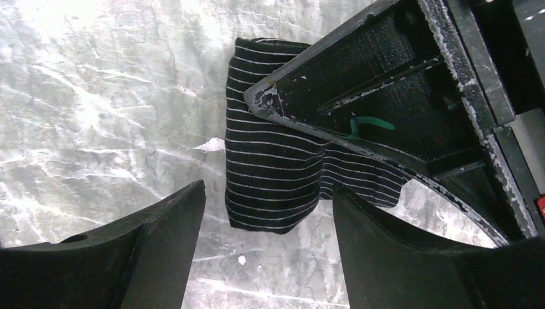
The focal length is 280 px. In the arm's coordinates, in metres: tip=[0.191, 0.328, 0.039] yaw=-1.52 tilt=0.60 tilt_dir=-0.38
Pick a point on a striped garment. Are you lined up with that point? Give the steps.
Striped garment: at (286, 167)
Where the gripper would land, going straight down: (266, 188)
Gap right in the image ≈ 0.010 m
Gap up in the image ≈ 0.013 m
Image right, in the arm's axes = (cos(yaw), sin(yaw)) = (cos(-1.52), sin(-1.52)) = (0.051, -0.999)
Image up, in the arm's axes = (-sin(yaw), cos(yaw)) = (0.999, 0.051)
Move = gap right × image right + gap up × image up = 0.010 × (0.051, -0.999) + 0.013 × (0.999, 0.051) = (0.013, -0.009) m
Goal = tip + move = (0.191, 0.328) + (0.013, -0.009) = (0.204, 0.319) m
Length of the move = √(0.013² + (-0.009)²) = 0.016 m
Lined up (within 0.02 m)? 0.016 < 0.02, so yes
